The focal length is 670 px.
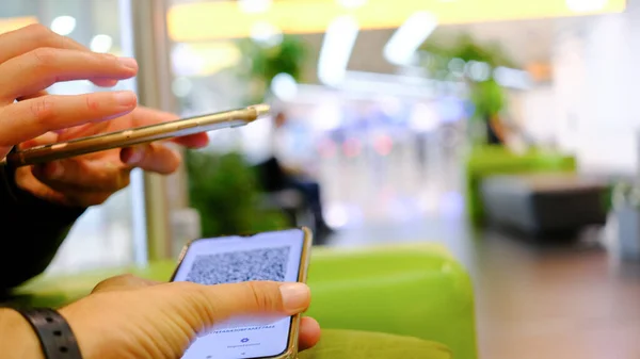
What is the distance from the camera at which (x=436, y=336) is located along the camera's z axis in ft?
3.81

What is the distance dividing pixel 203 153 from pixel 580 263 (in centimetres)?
276

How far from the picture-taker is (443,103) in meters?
21.4

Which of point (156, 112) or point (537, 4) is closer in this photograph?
point (156, 112)

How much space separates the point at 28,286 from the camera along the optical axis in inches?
52.2

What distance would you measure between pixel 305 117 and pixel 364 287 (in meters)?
21.4

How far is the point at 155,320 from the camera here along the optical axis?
565 mm

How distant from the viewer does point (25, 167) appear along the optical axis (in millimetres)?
1127

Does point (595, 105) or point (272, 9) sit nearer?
point (272, 9)

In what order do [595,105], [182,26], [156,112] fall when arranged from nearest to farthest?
1. [156,112]
2. [182,26]
3. [595,105]

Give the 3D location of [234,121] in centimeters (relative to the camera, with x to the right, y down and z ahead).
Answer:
(-11, -7, 83)

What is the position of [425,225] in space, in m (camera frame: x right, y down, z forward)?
(1.29, 0.56, 8.19)

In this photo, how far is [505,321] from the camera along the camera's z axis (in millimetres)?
3379

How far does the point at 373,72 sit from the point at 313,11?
7.23 meters

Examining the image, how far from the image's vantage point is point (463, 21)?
32.2 feet

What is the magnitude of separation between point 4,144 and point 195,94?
715cm

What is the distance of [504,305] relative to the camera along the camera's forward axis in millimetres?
3709

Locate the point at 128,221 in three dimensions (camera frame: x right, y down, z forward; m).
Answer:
(-0.78, 0.17, 2.72)

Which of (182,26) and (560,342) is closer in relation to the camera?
(560,342)

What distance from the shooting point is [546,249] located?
17.7 feet

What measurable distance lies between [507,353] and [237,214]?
2.14 meters

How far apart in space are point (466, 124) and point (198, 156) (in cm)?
586

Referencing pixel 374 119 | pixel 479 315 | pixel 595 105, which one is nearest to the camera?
pixel 479 315
